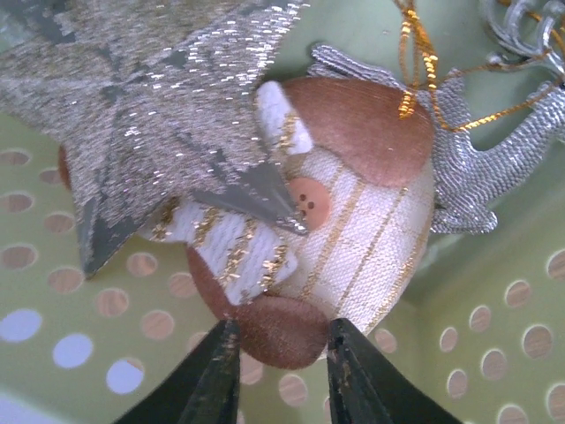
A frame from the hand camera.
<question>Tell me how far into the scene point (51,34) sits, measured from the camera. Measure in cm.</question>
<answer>7.9 centimetres</answer>
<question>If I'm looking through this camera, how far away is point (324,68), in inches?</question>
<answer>3.8 inches</answer>
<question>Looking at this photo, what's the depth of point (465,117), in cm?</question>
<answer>9.3 centimetres</answer>
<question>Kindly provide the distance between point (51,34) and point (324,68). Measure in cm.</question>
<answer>6.7 centimetres</answer>
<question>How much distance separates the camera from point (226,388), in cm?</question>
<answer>7.8 centimetres</answer>
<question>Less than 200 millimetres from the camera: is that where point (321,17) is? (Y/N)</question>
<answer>Y</answer>
